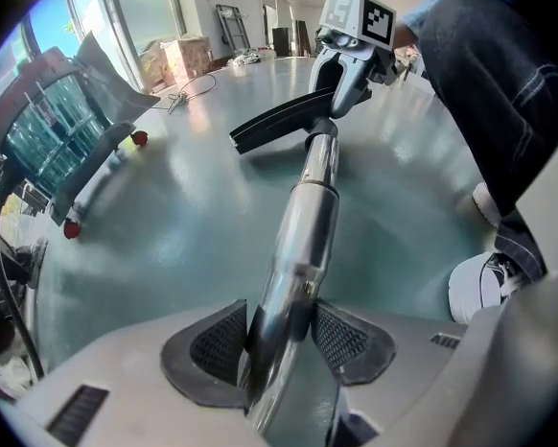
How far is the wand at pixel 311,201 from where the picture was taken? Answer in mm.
106 millimeters, roughly.
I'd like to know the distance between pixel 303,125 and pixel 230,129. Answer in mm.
roughly 174 millimeters
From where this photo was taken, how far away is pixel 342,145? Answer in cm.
Looks like 24.0 centimeters.
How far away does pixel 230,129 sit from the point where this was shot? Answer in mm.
Close to 281 millimeters.
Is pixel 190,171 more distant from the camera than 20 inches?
No
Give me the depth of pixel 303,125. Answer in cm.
It's about 20.0 centimeters away.
